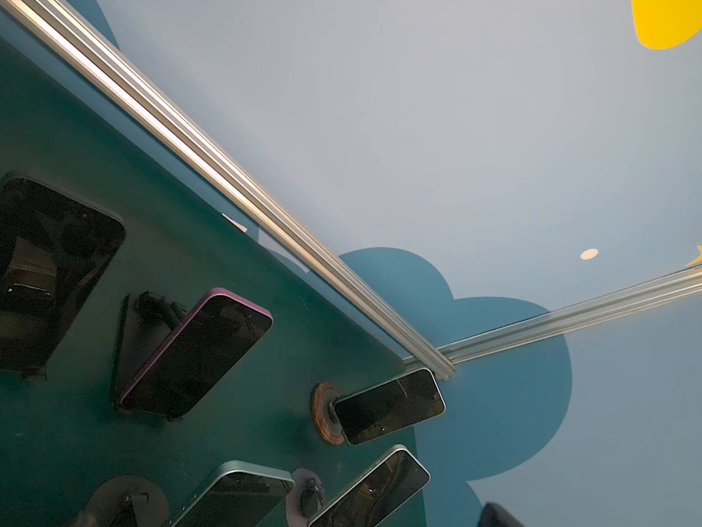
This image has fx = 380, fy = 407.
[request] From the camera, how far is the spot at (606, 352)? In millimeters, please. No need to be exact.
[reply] The estimated depth of the spot at (606, 352) from the camera is 758 mm.
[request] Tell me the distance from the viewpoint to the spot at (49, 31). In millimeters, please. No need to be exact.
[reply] The range from the camera to the spot at (49, 31) is 326 mm.
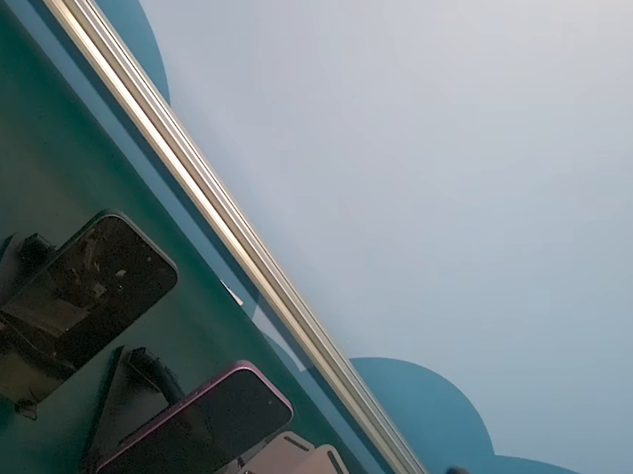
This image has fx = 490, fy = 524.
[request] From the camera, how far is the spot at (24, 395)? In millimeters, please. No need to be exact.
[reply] The estimated depth of the spot at (24, 395) from the camera is 299 mm.
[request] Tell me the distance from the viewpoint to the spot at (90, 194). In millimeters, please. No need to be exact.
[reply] The range from the camera to the spot at (90, 194) is 454 mm.
